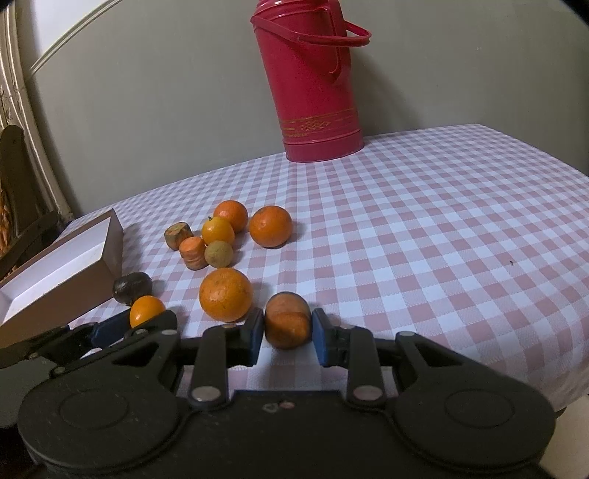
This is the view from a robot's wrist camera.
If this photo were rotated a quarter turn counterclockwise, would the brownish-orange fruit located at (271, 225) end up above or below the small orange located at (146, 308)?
above
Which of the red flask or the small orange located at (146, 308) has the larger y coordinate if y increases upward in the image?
the red flask
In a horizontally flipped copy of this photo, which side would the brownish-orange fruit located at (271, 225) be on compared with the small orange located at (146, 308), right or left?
left
